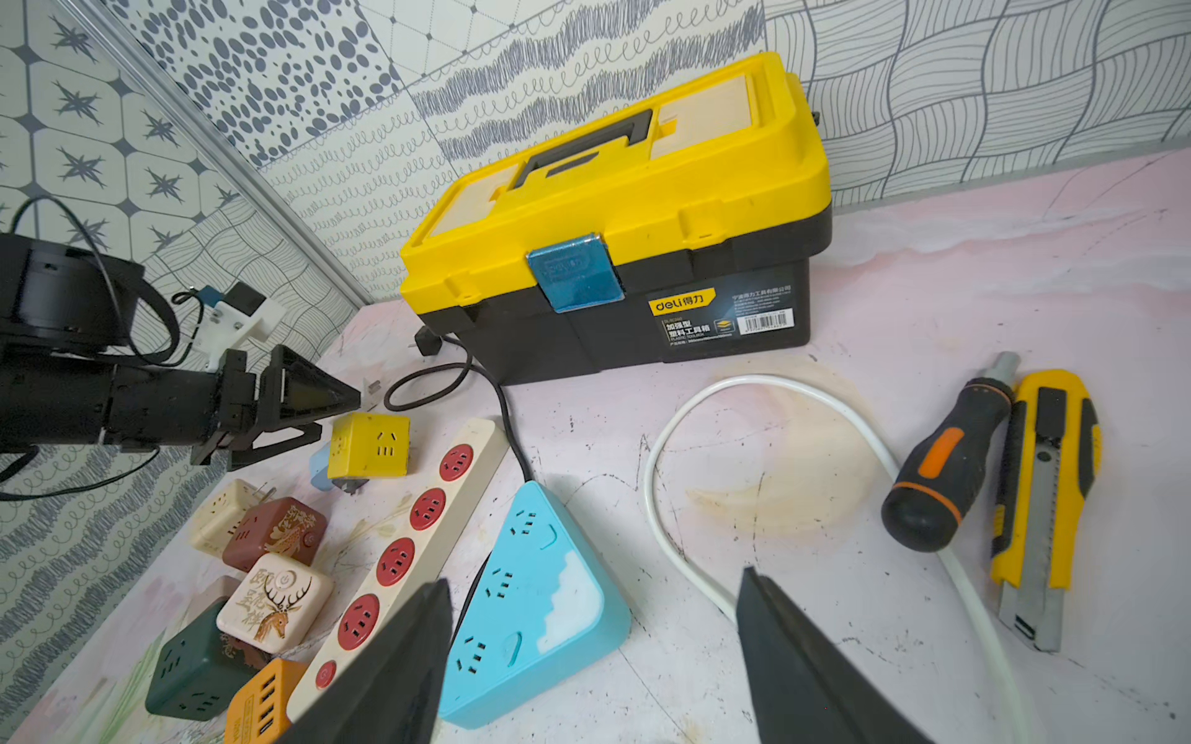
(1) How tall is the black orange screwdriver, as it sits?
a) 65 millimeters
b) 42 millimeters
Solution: b)
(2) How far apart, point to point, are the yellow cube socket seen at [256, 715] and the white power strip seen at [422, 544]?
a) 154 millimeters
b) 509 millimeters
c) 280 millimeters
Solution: a)
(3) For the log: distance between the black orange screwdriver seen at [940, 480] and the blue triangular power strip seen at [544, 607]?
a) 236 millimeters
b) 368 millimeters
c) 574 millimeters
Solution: a)
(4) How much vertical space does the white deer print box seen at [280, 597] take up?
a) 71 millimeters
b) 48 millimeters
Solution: a)
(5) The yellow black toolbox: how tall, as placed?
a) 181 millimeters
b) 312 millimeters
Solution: a)
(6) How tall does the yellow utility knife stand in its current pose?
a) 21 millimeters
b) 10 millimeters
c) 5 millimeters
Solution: a)
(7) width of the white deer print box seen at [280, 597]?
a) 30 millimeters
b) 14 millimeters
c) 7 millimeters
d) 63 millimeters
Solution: d)
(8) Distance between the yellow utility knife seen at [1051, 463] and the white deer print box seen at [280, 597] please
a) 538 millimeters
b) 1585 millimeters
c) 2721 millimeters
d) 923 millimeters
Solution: a)
